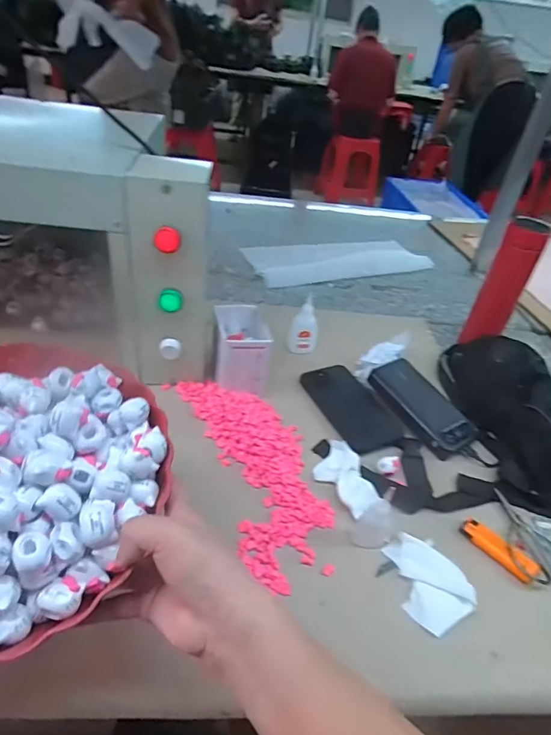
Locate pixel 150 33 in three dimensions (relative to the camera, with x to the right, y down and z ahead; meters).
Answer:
(-0.530, -1.418, 1.984)

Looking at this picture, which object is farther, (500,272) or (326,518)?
(500,272)

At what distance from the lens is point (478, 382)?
71.6 cm

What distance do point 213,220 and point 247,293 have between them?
0.35 m

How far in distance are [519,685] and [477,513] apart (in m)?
0.17

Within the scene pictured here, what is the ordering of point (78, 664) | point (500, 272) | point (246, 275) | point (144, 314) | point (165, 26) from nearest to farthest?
point (78, 664)
point (144, 314)
point (500, 272)
point (246, 275)
point (165, 26)

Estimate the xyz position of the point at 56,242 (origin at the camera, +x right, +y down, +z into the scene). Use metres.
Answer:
(-0.379, -0.217, 0.811)

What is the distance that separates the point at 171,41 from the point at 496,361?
2381mm

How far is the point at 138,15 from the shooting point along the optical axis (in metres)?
2.06

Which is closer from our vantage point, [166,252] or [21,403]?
[21,403]

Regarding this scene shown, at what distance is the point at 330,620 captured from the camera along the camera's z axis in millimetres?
439

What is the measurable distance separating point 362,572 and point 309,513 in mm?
80

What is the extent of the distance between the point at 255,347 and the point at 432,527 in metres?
0.30

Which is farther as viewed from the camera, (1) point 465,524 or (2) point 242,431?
(2) point 242,431

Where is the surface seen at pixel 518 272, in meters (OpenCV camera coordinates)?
(0.374, -0.147, 0.721)

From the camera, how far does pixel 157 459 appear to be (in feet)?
1.17

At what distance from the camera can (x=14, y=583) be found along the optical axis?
0.952 ft

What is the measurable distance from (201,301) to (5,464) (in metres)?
0.33

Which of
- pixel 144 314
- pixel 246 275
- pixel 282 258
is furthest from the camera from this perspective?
pixel 282 258

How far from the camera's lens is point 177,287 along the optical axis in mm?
561

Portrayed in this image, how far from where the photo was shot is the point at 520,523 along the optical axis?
0.53m

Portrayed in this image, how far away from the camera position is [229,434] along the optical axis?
1.918 ft

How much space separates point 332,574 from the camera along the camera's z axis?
1.519 feet
